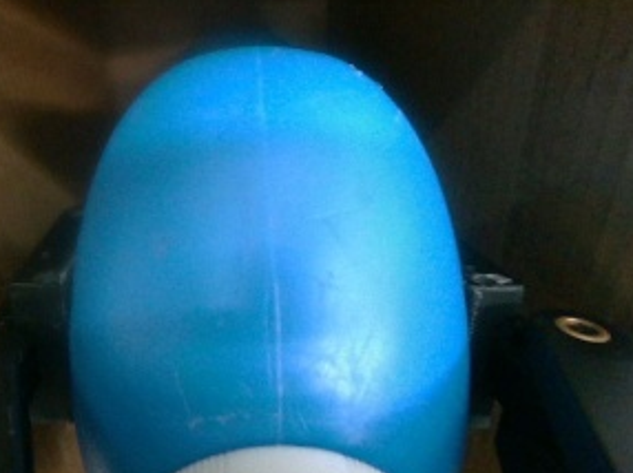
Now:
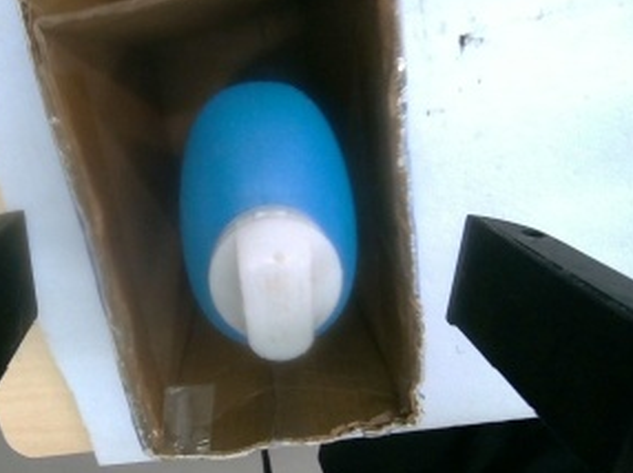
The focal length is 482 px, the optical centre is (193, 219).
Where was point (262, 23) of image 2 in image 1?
out of view
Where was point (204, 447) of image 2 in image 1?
out of view
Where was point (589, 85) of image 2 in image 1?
out of view
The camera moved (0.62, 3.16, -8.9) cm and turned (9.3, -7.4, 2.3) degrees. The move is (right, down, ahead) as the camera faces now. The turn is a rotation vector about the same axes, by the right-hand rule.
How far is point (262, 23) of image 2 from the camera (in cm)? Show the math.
Same point in image 1: out of view, so can't triangulate
Depth: about 27.6 cm
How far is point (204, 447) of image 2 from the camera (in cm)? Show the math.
Same point in image 1: out of view, so can't triangulate
Depth: about 17.6 cm
